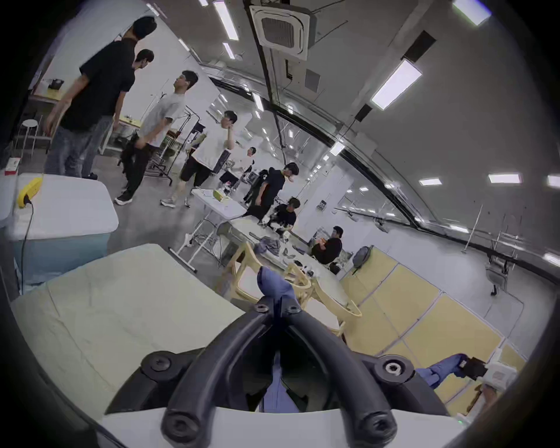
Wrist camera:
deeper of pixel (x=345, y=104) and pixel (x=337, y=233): Pixel (x=345, y=104).
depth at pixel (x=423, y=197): 6.07 m.
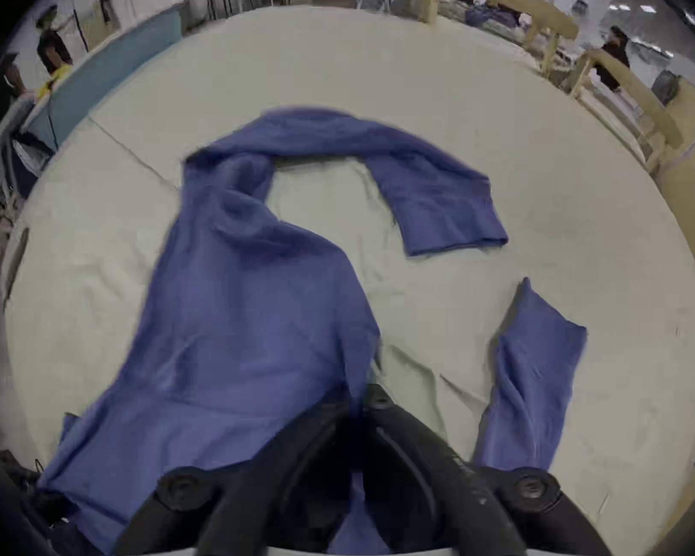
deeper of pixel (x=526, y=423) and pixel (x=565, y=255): Pixel (x=565, y=255).
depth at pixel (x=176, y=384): 0.10 m.
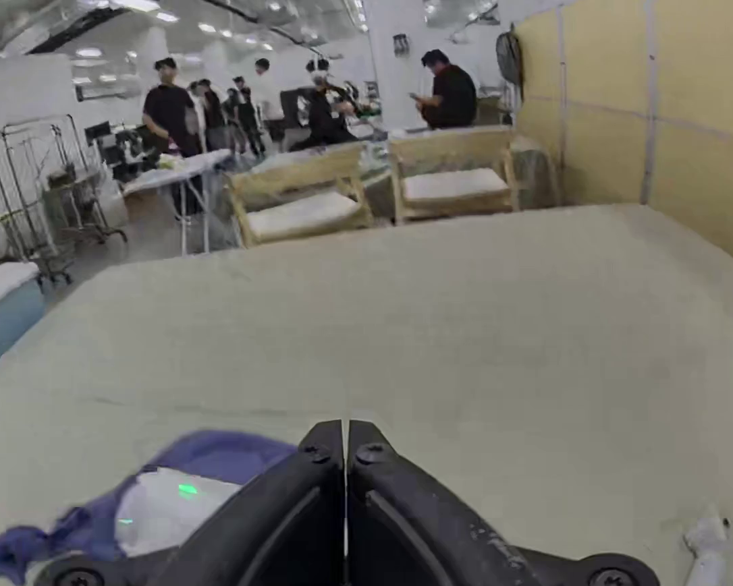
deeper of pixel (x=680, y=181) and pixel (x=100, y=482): Pixel (x=680, y=181).
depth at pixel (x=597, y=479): 0.38 m.
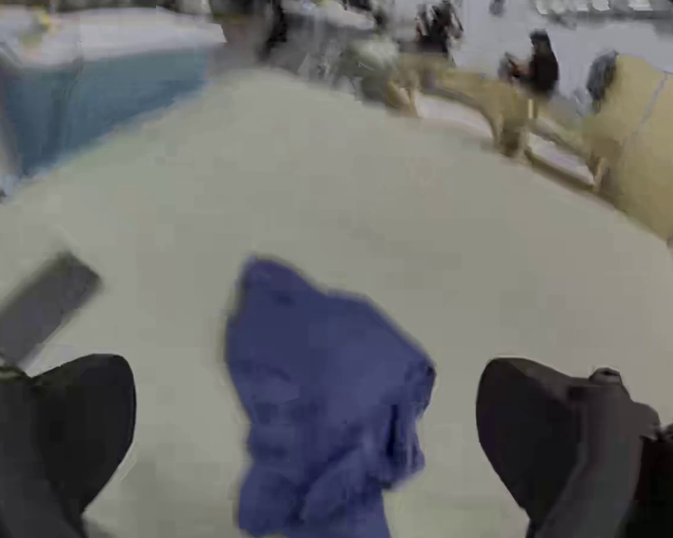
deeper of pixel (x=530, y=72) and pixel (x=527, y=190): Pixel (x=530, y=72).
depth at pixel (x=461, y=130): 1.29 m.
